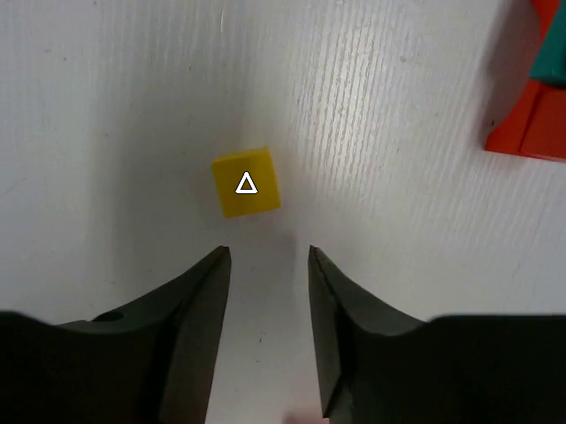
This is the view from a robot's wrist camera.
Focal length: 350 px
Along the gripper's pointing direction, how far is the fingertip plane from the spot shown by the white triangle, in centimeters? 2.1 centimeters.
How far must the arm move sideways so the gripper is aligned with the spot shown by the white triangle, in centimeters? Left by 0.9 centimeters.
